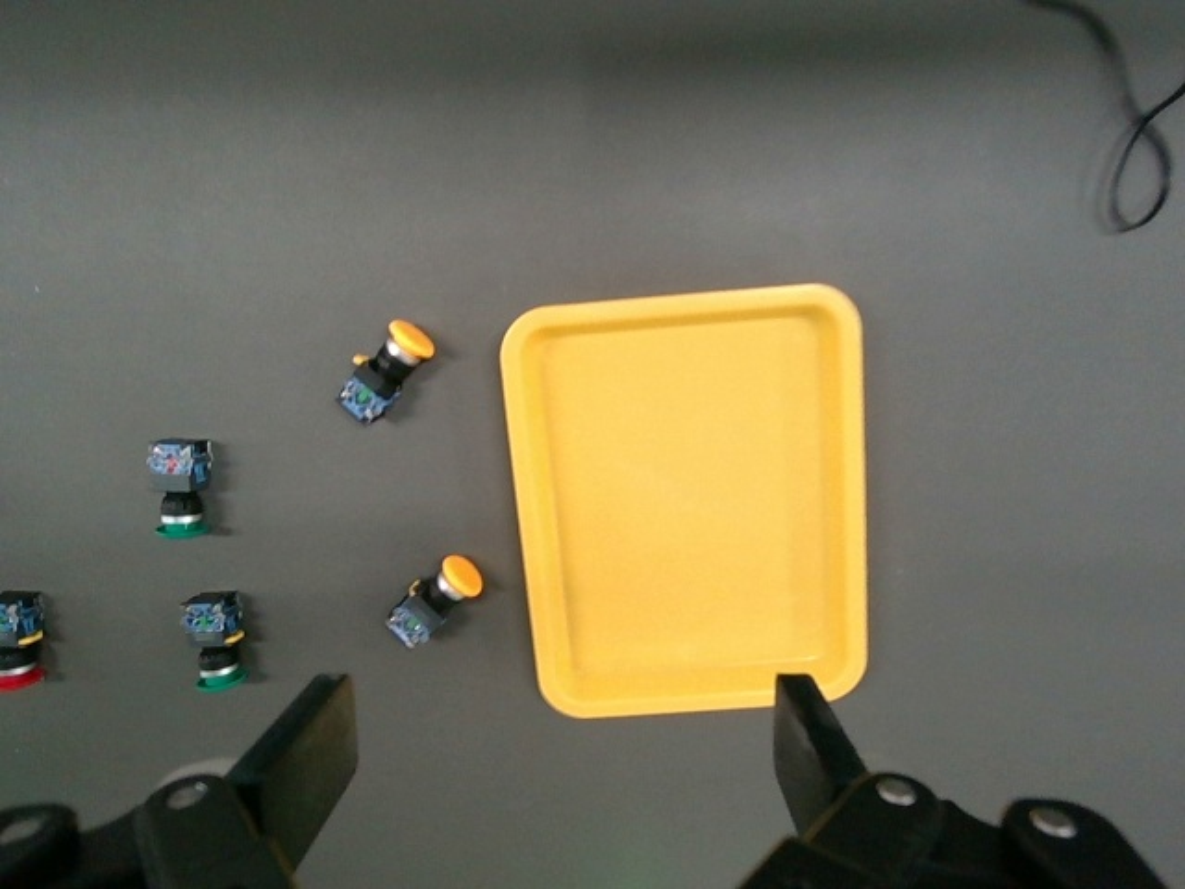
**Question:** Would the yellow tray located at (686, 426) make it through a 50 cm-wide passage? Return a boolean.
**Answer:** true

**Question:** If I'm looking through this camera, how far away is the yellow tray located at (686, 426), in cm?
**Answer:** Estimated at 56.8 cm.

**Question:** What's the range from the camera to the orange-yellow-capped button located at (410, 338), in cm?
**Answer:** Around 53.9 cm.

